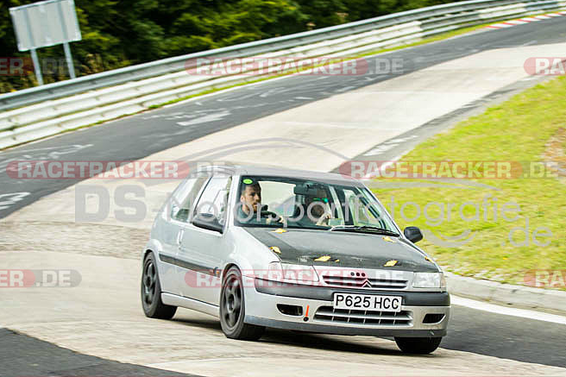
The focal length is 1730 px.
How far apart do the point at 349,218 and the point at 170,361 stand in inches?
184

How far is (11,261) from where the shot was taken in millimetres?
21774

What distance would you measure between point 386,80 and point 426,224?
78.9 ft

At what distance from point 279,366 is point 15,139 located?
87.9ft

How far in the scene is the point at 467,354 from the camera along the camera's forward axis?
47.2ft

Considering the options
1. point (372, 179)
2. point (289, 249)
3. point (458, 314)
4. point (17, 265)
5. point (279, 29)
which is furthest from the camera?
point (279, 29)

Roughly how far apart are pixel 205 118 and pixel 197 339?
1097 inches

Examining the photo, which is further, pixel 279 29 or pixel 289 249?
pixel 279 29

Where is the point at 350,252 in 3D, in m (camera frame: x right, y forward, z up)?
(0.55, 14.00, -0.52)

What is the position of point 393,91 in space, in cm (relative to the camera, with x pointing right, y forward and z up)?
(294, 4577, 259)

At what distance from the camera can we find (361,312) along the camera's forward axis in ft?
44.1

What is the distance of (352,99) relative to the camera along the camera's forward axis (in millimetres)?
44462

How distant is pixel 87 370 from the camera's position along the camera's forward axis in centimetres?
1089

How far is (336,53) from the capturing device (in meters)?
56.0

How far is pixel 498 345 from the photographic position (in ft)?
49.5

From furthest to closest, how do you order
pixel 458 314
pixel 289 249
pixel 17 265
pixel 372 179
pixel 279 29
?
pixel 279 29 > pixel 372 179 > pixel 17 265 > pixel 458 314 > pixel 289 249

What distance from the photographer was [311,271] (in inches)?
527

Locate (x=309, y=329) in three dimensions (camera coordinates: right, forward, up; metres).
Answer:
(0.20, 13.33, -1.09)

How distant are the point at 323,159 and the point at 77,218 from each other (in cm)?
726

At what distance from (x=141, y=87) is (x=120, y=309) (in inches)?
1088

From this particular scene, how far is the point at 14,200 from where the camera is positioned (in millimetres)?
29535

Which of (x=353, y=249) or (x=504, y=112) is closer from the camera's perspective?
(x=353, y=249)
